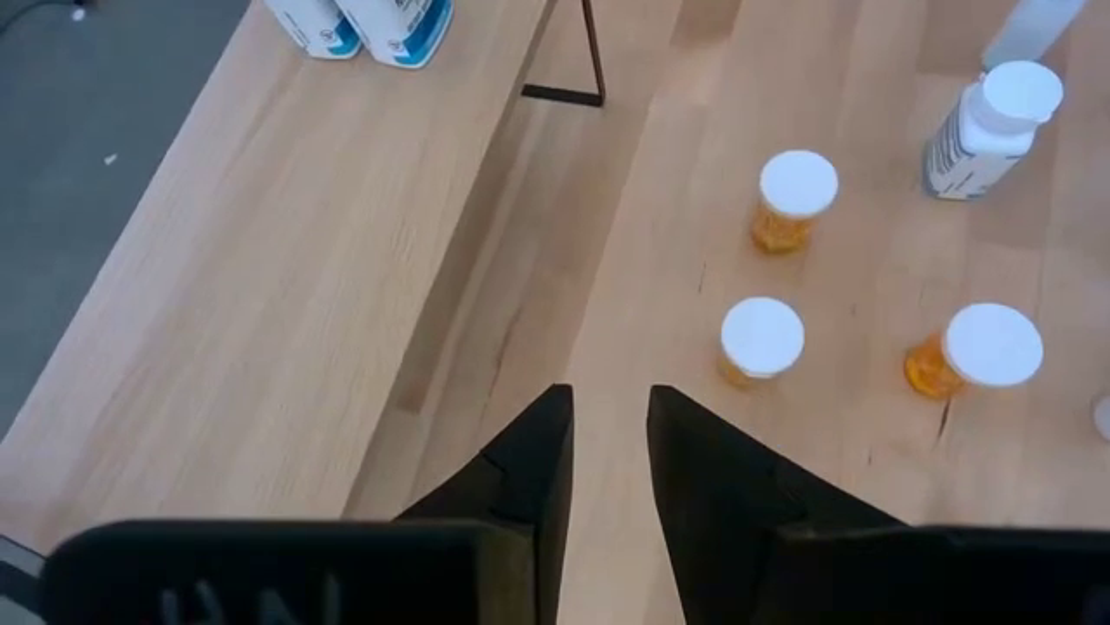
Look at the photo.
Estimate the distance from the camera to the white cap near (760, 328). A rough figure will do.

roughly 319 millimeters

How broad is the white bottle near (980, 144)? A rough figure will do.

roughly 47 millimeters

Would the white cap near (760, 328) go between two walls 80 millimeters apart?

yes

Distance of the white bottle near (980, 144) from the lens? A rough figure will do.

roughly 335 millimeters

